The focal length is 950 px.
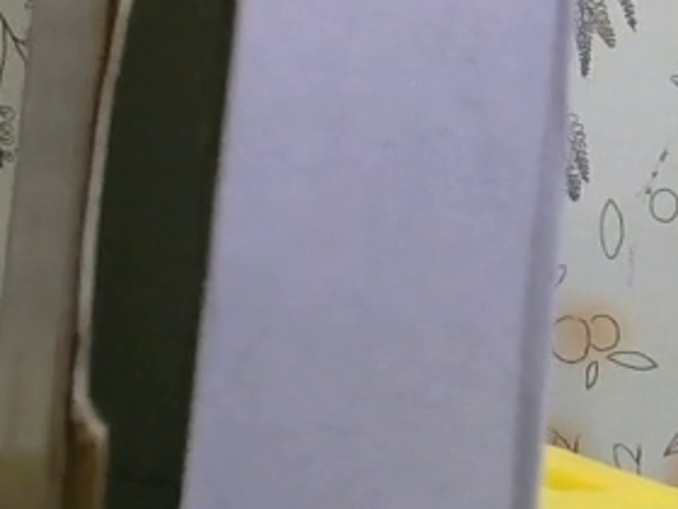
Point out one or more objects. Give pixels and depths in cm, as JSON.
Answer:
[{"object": "box", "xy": [393, 163], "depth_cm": 7.0}]

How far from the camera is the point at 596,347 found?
0.641ft

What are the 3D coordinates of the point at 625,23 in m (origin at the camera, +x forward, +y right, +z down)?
(0.197, 0.058, -0.047)

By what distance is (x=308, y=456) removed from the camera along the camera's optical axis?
6.9cm

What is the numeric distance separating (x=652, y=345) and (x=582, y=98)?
0.164ft

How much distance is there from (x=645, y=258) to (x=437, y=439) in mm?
135

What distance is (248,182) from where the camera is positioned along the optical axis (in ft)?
0.222

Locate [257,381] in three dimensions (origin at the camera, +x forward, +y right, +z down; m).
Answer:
(0.068, -0.006, 0.009)

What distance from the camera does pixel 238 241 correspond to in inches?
2.66

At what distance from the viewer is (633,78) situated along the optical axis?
19.7 cm

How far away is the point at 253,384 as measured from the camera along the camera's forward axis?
0.222 feet

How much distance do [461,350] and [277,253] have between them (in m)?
0.015

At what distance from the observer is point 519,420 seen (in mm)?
74

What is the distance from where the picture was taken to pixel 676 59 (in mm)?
197

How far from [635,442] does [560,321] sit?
0.086ft
